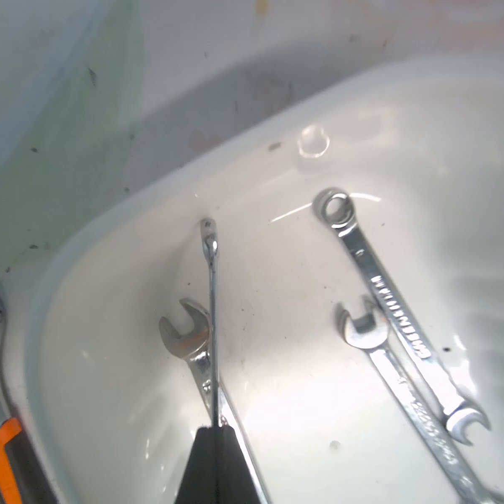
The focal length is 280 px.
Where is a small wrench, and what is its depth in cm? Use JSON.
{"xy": [334, 207], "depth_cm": 12.5}
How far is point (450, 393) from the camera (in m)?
0.126
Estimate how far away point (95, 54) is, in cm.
13.7
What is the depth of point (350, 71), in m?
0.119
